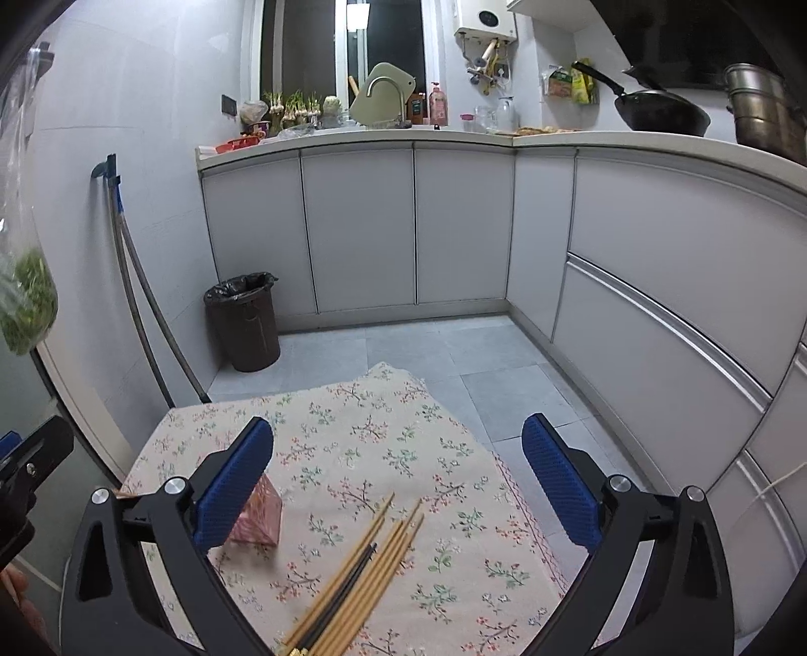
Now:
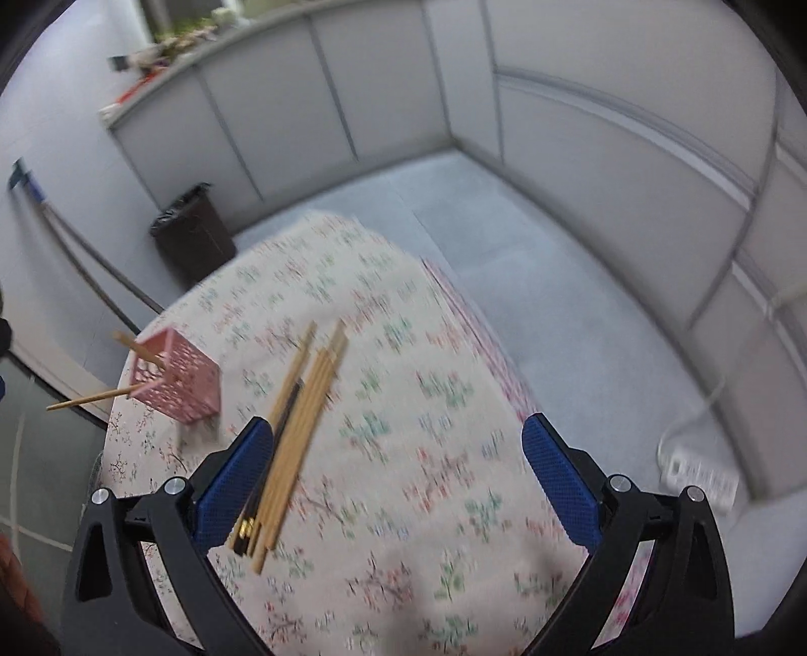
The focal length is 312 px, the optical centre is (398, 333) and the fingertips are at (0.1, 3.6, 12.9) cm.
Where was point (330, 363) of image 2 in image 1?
[406, 535]
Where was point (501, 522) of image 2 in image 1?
out of view
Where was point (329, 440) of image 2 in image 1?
[399, 600]
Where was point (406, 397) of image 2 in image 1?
[472, 575]
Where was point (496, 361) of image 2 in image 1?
[546, 554]
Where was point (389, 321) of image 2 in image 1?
[463, 508]
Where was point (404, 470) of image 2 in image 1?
[465, 631]
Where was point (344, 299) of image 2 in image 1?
[423, 478]
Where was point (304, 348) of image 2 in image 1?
[381, 516]
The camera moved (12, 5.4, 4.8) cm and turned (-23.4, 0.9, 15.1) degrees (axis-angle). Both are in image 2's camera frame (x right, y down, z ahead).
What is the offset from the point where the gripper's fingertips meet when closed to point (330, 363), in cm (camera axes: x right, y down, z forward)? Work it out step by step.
Same point in image 1: (406, 535)
Lens distortion: too large to triangulate
Depth ≈ 32.9 cm
Right of the camera ≈ -7.3 cm
Down from the camera ≈ 3.3 cm
From the fingertips = (right, down, depth) - fingertips = (-7.3, 3.3, 32.9) - (0.1, 3.6, 12.9) = (-7.4, -0.3, 20.0) cm
Between the fingers? no
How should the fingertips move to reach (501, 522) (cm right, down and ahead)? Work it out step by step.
Same point in image 1: out of view, so can't triangulate
Depth ≈ 20.0 cm
Right of the camera ≈ 8.1 cm
Down from the camera ≈ 14.8 cm
From the fingertips = (right, down, depth) - fingertips = (8.1, 14.8, 20.0) - (0.1, 3.6, 12.9) = (8.0, 11.2, 7.1) cm
Between the fingers? no
